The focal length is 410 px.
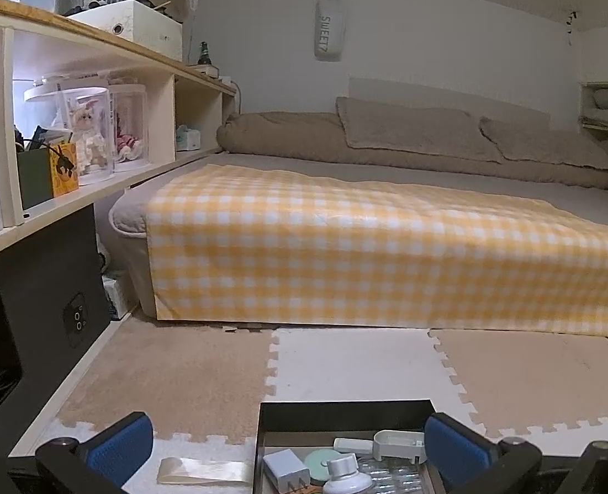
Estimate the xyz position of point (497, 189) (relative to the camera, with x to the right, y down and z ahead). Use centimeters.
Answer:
(74.2, -24.5, 146.1)

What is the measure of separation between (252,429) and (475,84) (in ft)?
7.03

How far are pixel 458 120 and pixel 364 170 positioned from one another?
716 mm

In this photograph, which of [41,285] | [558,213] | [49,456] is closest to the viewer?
[49,456]

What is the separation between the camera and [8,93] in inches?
14.51

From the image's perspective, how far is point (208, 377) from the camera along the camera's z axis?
1.917 ft

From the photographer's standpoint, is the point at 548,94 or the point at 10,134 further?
the point at 548,94

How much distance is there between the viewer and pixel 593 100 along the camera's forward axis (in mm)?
1894

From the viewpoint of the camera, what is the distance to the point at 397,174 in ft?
5.16

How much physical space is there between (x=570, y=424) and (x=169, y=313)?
0.70 meters

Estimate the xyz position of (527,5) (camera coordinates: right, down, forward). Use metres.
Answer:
(1.220, -1.403, 1.758)

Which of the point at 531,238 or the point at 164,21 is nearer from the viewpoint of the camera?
the point at 531,238

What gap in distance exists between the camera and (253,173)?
3.277ft

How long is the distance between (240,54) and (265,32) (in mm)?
172

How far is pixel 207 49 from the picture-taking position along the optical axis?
6.311ft

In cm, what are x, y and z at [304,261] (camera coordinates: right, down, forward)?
(0.1, 2.5, 68.8)

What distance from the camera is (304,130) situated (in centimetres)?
176.2

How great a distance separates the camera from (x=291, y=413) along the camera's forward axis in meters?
0.44

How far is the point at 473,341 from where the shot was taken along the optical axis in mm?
704

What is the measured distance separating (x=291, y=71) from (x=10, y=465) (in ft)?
6.98

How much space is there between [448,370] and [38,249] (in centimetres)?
65.2

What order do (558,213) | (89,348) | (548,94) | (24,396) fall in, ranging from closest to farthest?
1. (24,396)
2. (89,348)
3. (558,213)
4. (548,94)

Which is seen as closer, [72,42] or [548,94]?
[72,42]
